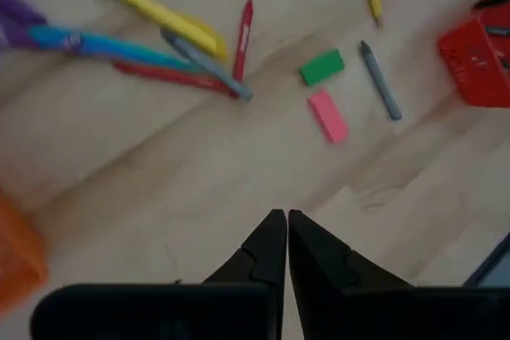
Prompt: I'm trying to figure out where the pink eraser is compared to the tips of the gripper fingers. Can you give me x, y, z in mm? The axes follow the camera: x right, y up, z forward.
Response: (53, 76, 182)

